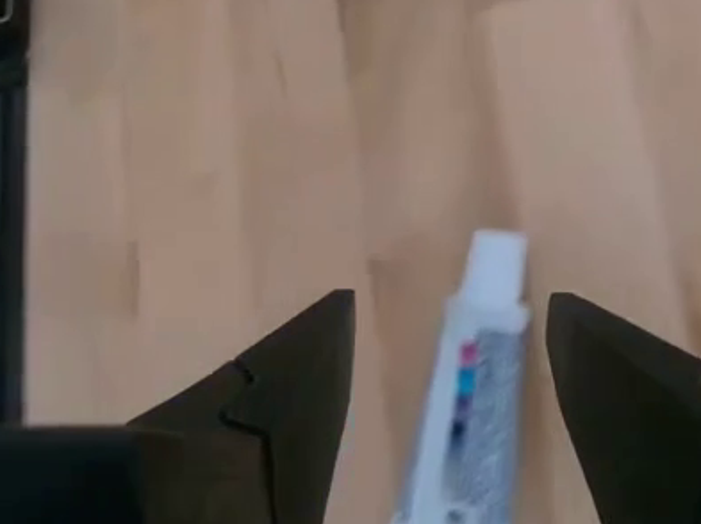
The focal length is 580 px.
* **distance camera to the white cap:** 6 in
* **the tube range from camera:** 6 in
